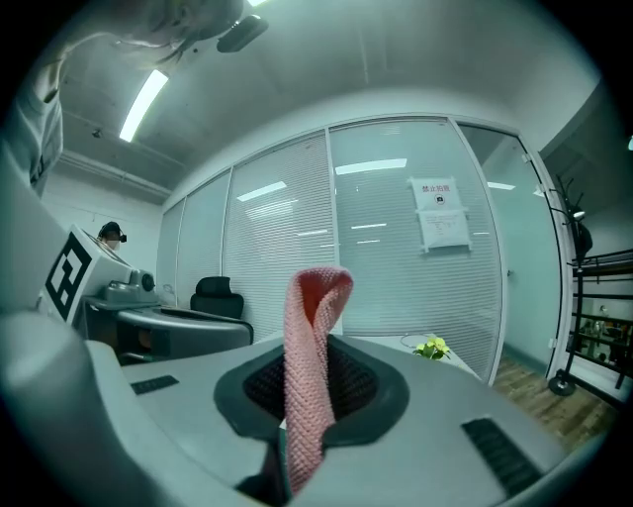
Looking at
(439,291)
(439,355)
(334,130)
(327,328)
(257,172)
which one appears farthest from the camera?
(257,172)

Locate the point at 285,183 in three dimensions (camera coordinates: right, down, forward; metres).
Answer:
(-0.243, -0.572, 1.092)

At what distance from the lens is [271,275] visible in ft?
3.44

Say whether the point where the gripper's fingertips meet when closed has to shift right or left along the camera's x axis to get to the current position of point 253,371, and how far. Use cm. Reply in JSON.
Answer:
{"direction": "left", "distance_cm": 2.0}

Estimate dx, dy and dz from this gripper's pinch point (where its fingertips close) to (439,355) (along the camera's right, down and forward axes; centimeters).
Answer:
(35.2, 22.5, 19.4)

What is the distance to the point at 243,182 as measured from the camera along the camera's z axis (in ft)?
4.09

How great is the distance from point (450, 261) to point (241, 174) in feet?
5.95

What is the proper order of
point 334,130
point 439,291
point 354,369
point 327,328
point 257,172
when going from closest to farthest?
point 354,369
point 327,328
point 439,291
point 334,130
point 257,172

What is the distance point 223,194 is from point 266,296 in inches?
45.12

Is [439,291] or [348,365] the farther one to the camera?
[439,291]

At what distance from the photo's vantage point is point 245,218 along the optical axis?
3.889ft

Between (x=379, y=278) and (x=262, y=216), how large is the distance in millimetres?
957

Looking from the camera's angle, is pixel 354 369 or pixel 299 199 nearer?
pixel 354 369

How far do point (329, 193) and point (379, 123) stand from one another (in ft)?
2.44

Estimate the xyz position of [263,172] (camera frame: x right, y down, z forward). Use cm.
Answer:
(-46.7, -74.2, 118.2)

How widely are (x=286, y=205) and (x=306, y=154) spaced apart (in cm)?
46.0

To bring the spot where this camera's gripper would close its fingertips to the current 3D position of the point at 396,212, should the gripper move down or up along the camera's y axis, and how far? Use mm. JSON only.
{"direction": "up", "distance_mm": 318}

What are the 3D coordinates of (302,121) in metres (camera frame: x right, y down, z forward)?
(-0.132, -1.263, 1.111)

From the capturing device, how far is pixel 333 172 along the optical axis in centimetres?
97.0

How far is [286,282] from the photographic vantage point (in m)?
1.00

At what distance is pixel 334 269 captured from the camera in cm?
9.9

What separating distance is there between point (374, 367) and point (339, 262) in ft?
2.78

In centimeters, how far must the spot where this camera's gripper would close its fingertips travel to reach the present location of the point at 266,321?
106.2

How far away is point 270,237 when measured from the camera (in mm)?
1082

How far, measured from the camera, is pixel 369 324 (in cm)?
80.4

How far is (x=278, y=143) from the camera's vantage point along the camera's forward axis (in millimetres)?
1139
